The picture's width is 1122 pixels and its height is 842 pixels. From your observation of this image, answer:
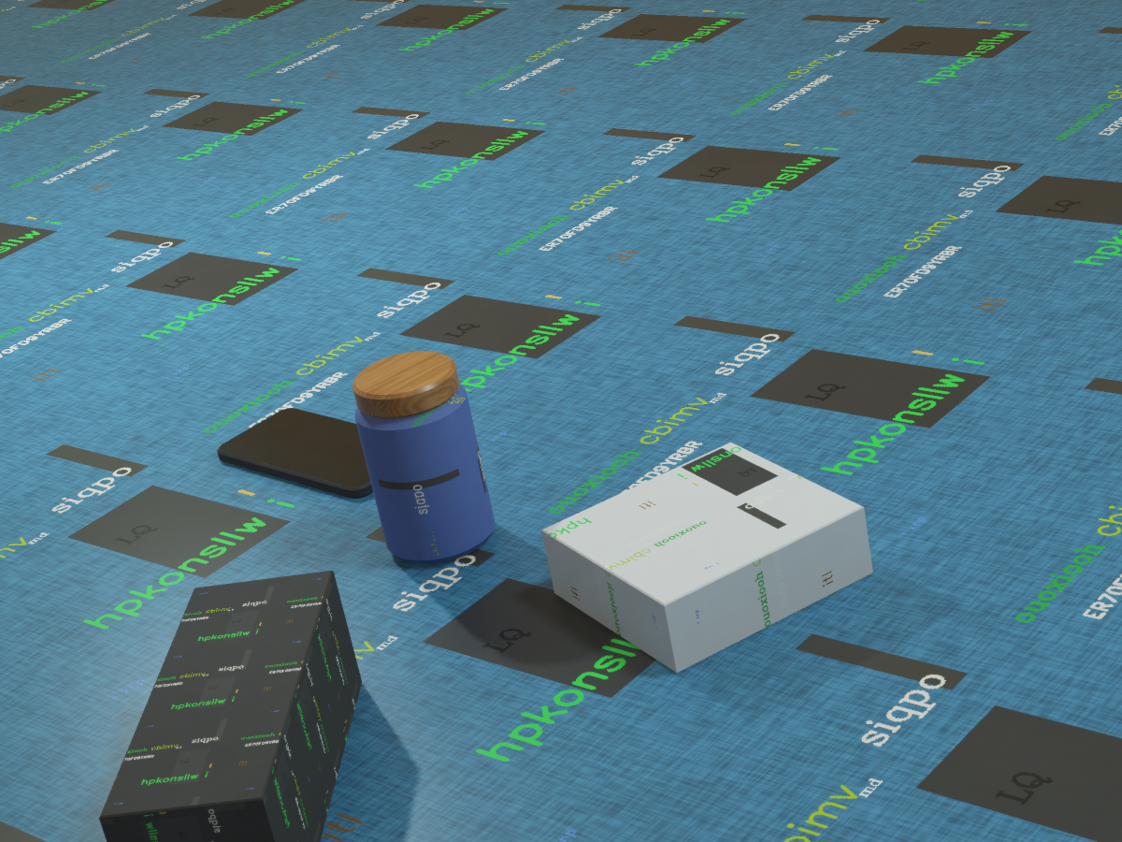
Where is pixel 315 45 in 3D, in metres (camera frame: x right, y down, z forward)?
(-0.261, -0.400, 2.372)

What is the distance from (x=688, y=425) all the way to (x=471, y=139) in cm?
66.6

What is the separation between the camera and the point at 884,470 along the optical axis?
50.71 inches

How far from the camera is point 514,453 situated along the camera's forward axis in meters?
1.396

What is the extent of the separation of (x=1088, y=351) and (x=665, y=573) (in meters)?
0.381

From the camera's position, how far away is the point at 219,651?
3.592 ft

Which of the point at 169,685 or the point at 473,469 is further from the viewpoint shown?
the point at 473,469

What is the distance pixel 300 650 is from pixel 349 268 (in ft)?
2.308

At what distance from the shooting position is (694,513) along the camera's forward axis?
119.5cm

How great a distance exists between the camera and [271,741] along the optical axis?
1012mm

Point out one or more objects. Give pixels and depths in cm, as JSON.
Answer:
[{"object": "box", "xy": [707, 554], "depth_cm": 115.3}, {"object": "phone", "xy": [304, 452], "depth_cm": 143.4}]

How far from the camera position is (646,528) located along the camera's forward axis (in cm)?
119.0

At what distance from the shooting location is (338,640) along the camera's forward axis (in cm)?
114.1

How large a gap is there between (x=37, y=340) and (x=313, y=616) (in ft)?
2.292

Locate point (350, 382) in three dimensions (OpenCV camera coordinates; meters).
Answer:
(-0.146, -0.027, 1.544)

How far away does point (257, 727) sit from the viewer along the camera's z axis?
40.36 inches

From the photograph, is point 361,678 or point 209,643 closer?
point 209,643

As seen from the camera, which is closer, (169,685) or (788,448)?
(169,685)
